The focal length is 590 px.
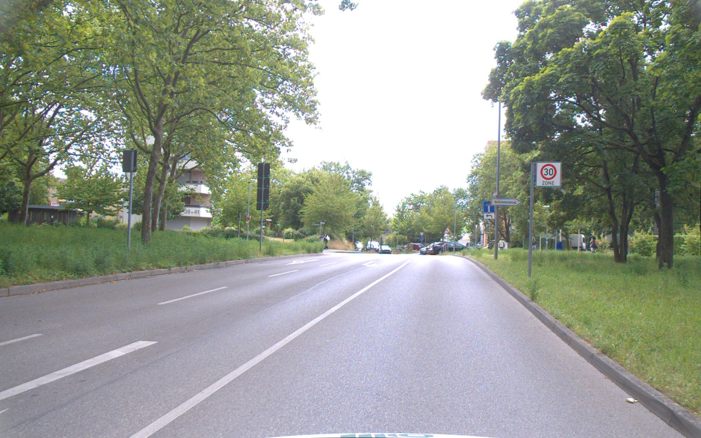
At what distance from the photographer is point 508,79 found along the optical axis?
64.3 feet

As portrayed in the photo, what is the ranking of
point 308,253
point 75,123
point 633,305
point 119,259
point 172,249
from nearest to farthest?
1. point 633,305
2. point 119,259
3. point 172,249
4. point 308,253
5. point 75,123

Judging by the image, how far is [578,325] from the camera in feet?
26.9

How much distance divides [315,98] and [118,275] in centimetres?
1227

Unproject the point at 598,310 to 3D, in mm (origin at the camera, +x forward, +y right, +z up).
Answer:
(9153, 3762, -1413)

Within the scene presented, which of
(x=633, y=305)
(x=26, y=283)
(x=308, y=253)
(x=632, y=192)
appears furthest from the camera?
(x=308, y=253)

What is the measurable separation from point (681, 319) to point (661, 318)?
26cm

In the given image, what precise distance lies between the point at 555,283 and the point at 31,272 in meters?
11.3

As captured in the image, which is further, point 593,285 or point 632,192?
point 632,192

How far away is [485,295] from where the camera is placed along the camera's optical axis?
1284 centimetres

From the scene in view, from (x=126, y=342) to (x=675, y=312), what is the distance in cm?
785

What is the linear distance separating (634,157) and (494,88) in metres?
7.69

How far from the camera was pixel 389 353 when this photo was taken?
690 cm

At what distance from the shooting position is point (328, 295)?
480 inches

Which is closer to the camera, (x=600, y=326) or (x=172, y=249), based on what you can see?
(x=600, y=326)

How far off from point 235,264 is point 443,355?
50.9ft

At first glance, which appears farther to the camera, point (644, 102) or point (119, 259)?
point (644, 102)

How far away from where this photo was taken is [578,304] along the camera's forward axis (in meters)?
9.72

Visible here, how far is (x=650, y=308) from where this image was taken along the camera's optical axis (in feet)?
29.8

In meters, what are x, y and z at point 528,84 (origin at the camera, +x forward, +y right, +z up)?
(17.26, 5.03, 3.65)

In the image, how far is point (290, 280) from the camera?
15.4 m

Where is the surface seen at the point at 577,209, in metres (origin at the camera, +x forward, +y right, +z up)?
(27.25, 10.24, 0.25)

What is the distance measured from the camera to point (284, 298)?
1167 cm
